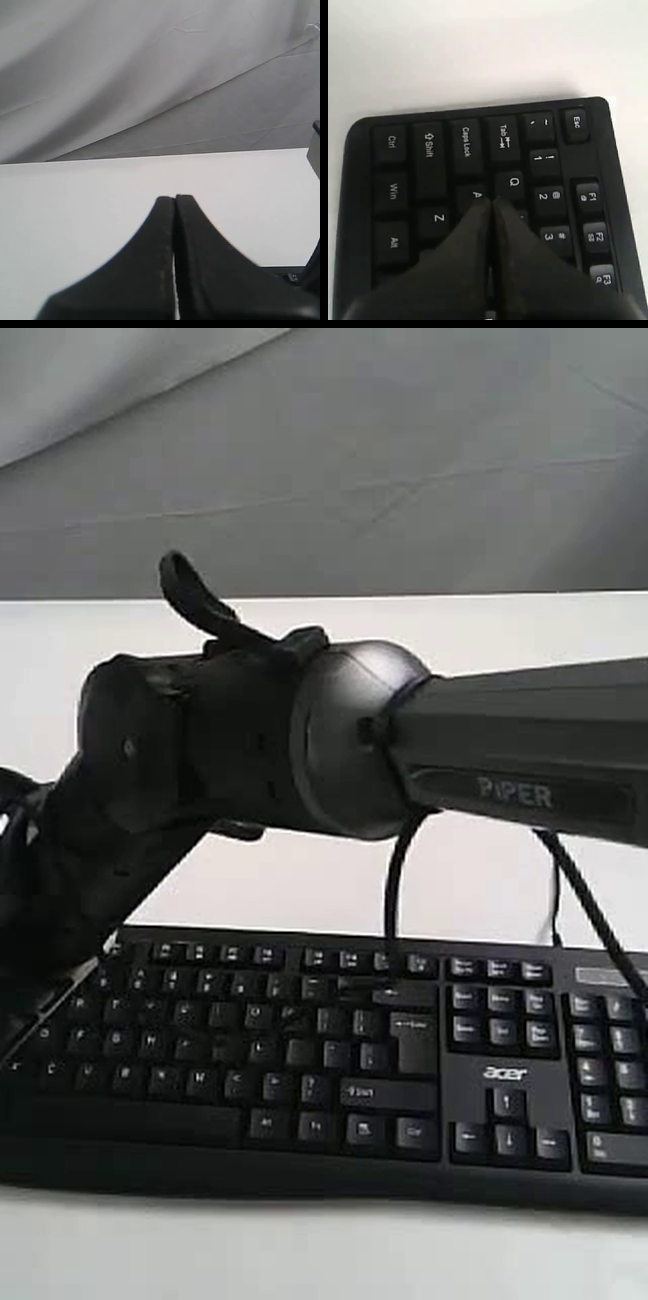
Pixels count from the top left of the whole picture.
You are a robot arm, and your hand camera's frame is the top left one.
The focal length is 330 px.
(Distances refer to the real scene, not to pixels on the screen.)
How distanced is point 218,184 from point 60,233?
185 millimetres

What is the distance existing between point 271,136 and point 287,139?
0.04m

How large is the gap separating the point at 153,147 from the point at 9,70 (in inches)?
13.51

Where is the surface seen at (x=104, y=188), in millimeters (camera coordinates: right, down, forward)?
(-70, 35, 417)

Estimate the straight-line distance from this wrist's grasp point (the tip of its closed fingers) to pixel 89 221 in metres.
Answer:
0.27

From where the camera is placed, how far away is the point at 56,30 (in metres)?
0.65

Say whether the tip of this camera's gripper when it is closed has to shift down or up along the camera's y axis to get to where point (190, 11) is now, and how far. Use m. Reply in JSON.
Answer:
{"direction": "up", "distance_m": 0.308}

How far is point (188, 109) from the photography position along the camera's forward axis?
71.9 centimetres

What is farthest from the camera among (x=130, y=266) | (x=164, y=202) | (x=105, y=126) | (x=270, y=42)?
(x=105, y=126)

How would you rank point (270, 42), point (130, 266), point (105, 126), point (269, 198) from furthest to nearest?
point (105, 126), point (270, 42), point (269, 198), point (130, 266)

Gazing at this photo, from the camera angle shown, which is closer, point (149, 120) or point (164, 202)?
point (164, 202)

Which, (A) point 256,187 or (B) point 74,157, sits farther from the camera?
(B) point 74,157

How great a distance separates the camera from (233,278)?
0.06 metres

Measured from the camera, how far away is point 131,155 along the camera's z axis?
780 mm

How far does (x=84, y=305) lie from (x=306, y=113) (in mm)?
752

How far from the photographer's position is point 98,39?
654mm

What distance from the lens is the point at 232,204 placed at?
361 millimetres

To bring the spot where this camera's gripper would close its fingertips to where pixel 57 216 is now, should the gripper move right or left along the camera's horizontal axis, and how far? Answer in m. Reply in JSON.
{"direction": "left", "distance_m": 0.123}

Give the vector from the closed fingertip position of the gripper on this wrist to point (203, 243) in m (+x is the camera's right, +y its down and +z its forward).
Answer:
(0.005, -0.006, -0.039)

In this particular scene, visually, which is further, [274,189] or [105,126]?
[105,126]

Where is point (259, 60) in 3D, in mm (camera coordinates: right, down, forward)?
(202, -204, 658)

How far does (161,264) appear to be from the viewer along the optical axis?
7.2cm

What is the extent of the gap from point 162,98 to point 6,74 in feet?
1.08

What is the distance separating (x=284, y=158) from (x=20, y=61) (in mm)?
555

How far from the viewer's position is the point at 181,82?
0.68 m

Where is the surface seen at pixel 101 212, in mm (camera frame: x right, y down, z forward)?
(-66, 59, 379)

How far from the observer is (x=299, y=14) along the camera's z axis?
0.61 m
